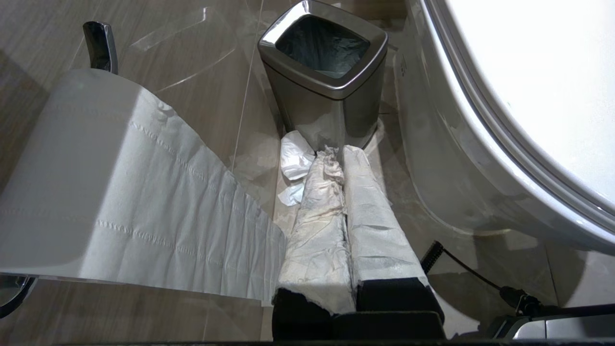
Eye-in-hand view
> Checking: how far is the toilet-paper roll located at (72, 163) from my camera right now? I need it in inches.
6 in
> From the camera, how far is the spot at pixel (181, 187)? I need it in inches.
8 in
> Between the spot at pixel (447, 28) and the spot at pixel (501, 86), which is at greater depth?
The spot at pixel (447, 28)
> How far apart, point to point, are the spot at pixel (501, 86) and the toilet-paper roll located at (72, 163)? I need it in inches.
14 in
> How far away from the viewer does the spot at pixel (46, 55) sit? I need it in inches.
8 in
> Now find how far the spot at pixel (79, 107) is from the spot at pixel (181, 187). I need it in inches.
3 in
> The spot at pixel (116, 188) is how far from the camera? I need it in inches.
6 in
